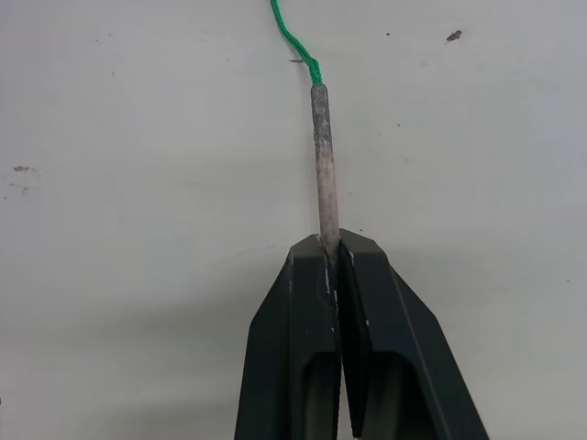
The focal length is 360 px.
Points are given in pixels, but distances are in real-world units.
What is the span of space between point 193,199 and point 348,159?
0.05m

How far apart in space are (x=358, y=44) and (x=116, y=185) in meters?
0.10

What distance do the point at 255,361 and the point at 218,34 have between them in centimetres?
11.1

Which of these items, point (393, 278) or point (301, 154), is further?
point (301, 154)

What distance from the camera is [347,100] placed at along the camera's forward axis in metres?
0.12

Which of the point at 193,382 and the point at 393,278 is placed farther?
the point at 193,382

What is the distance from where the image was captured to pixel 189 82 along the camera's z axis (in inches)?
4.73

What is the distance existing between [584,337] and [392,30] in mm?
121

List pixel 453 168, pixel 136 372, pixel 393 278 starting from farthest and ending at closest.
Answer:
pixel 453 168, pixel 136 372, pixel 393 278

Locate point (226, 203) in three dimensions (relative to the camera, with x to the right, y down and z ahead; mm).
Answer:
(-21, -4, 111)

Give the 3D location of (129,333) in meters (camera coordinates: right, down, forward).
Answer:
(-0.046, 0.033, 0.100)

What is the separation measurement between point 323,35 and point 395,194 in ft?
0.21

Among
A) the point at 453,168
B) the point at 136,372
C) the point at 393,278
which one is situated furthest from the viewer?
the point at 453,168

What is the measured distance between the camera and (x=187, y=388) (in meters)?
0.10

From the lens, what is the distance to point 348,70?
0.410 ft

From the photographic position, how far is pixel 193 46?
0.12 metres

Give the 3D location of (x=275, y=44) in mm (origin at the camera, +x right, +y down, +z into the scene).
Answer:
(-6, -61, 125)

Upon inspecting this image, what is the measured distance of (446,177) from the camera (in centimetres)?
11.9

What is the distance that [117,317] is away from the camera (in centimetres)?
10.1

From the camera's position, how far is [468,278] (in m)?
0.11

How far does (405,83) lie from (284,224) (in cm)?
6.7

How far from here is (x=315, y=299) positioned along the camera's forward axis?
2.66 inches
